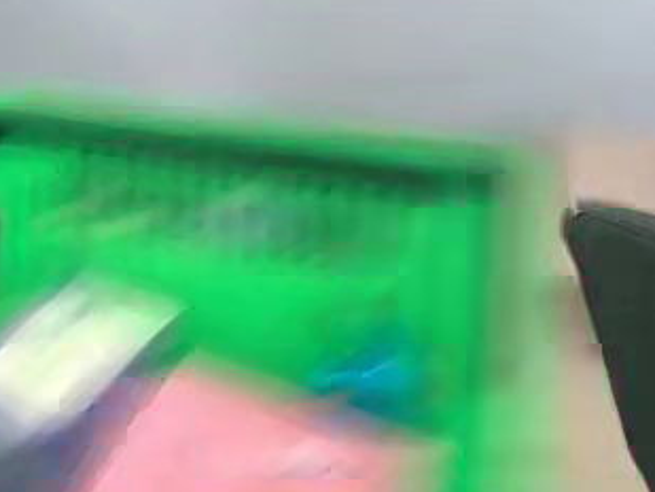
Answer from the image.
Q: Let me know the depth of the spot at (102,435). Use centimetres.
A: The depth is 28.3 cm.
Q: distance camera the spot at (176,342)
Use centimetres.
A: It's about 34.1 cm away.
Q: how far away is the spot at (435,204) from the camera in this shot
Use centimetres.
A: Maybe 33.8 cm.
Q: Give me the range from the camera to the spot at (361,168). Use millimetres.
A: 345 mm or so.
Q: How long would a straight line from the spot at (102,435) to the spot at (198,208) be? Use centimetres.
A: Around 12.4 cm.
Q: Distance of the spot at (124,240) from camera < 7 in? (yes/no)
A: no
